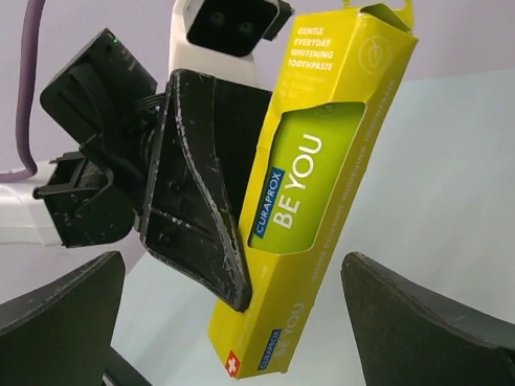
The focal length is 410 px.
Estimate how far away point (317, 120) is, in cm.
15.5
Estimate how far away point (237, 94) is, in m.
0.236
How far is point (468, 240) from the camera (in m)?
0.483
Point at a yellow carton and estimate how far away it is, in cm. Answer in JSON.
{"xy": [348, 53], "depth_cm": 14.1}
